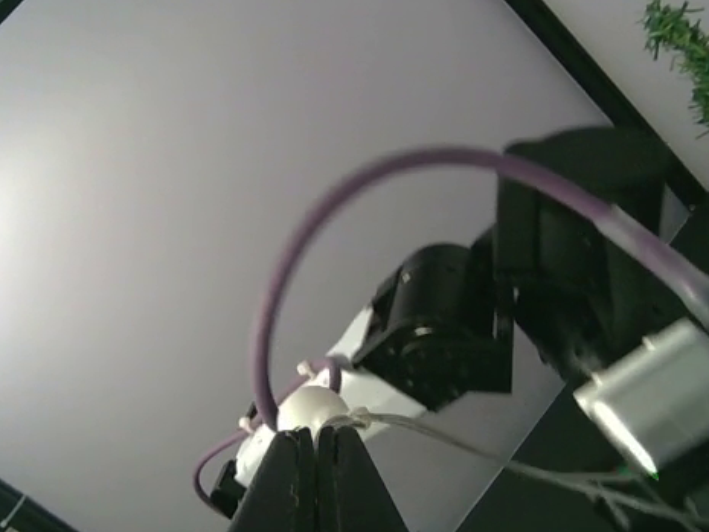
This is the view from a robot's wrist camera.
estimated 3D distance, the spot at pixel x=153, y=98 to the spot at pixel x=618, y=374: 0.717 m
measured depth of the spot at pixel x=665, y=266: 0.206 m
nearer to lens (the spot at pixel x=424, y=99 / the spot at pixel x=153, y=98): the spot at pixel x=153, y=98
the spot at pixel x=609, y=40 observed depth: 0.913 m
estimated depth of the spot at pixel x=618, y=374: 0.190 m
straight-line distance the spot at pixel x=499, y=26 to the spot at pixel x=665, y=266: 0.830 m
